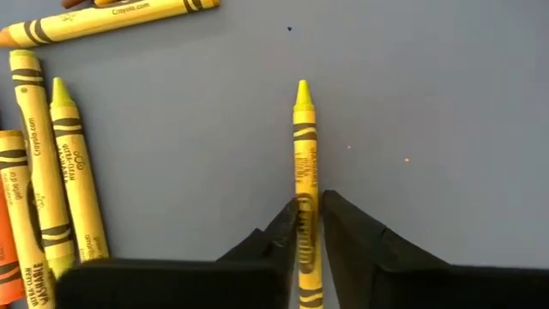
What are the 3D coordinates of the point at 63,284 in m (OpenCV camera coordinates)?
(-0.029, 0.017, 0.037)

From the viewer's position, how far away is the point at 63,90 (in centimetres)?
10.4

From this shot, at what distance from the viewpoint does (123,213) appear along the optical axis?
0.11m

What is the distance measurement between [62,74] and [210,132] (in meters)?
0.06

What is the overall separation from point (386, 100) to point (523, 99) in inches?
2.18

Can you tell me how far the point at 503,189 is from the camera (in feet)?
0.36

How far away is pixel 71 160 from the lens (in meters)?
0.10

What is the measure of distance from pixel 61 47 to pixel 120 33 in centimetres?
2.4

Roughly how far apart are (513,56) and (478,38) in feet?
0.05

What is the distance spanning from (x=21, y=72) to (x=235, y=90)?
0.258 feet

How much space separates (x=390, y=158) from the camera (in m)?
0.11

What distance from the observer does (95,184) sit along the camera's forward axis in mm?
108

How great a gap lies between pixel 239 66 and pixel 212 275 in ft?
0.30

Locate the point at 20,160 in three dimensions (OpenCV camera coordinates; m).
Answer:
(-0.094, 0.001, 0.100)

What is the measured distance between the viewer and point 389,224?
0.354 feet

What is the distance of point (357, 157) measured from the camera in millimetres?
109

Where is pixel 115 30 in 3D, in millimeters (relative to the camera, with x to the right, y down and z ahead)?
(-65, -51, 111)

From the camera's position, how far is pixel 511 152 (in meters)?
0.11
